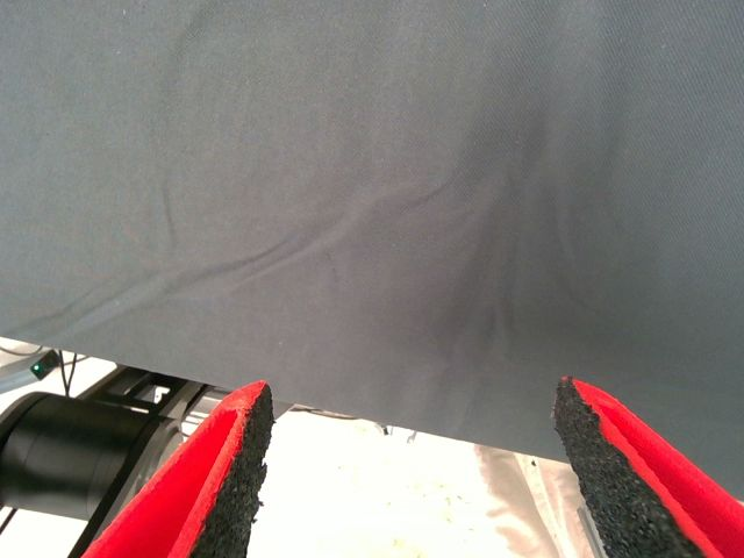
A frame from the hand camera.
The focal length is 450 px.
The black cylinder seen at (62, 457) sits 18.1 inches from the camera.
